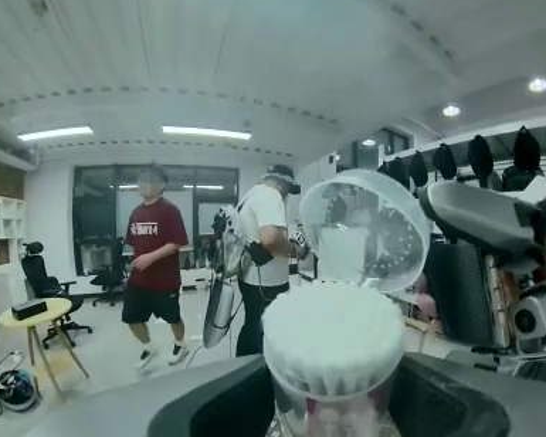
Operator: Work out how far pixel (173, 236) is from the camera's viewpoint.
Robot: 5.8 feet
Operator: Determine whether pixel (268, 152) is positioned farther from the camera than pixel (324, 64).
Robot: yes
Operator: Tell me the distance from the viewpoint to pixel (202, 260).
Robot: 15.1 feet
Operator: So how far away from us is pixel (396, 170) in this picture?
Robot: 5.2 feet
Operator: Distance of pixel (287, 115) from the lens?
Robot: 10.3 feet
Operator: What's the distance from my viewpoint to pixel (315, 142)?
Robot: 13.3 feet
